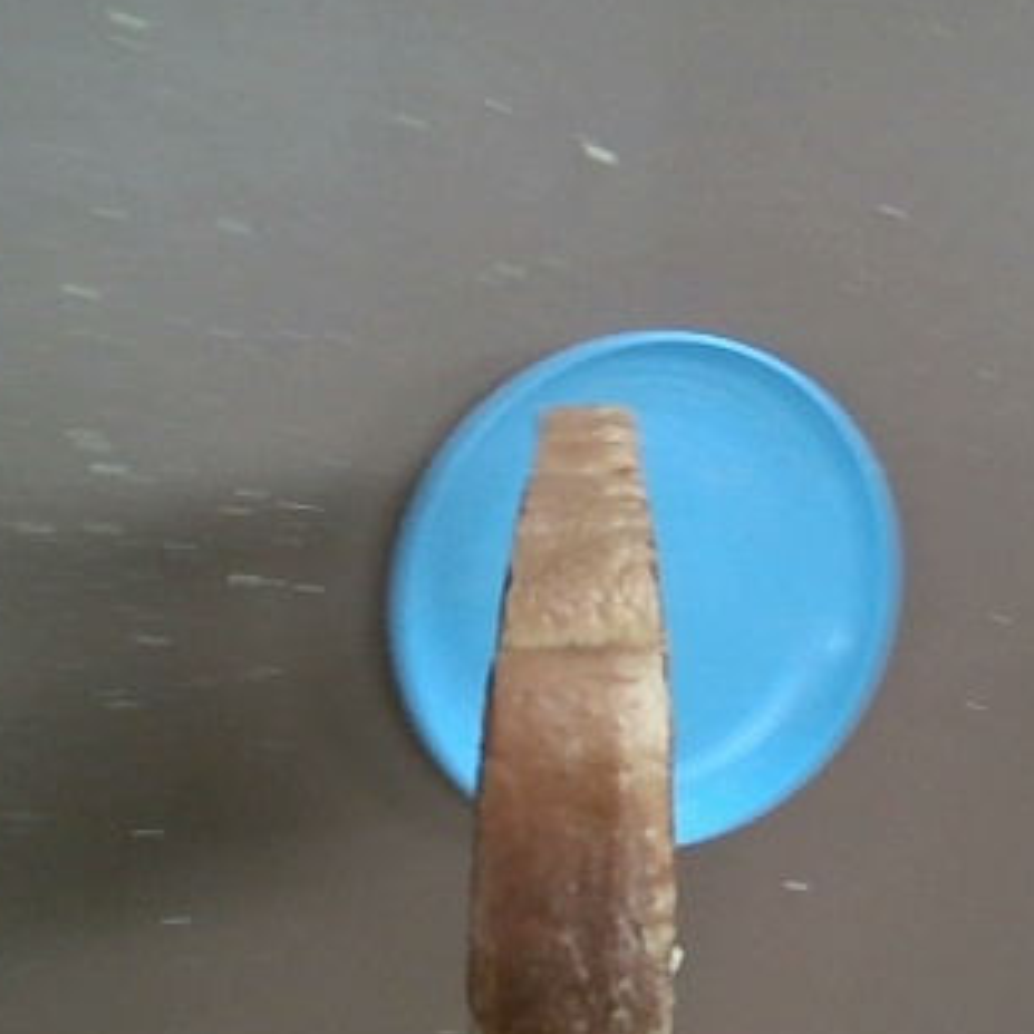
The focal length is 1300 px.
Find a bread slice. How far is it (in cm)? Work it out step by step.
Location: (573, 814)
Opposite edges: (473, 916), (674, 916)
Size in pixels = 674 - 473 = 201 px
Real size ≈ 1.8 cm
Distance = focal length × real size / size in pixels = 1300 × 1.8 / 201 = 11.6 cm
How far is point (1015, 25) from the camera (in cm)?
50.7
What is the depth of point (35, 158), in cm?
39.3
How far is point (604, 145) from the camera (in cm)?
45.8
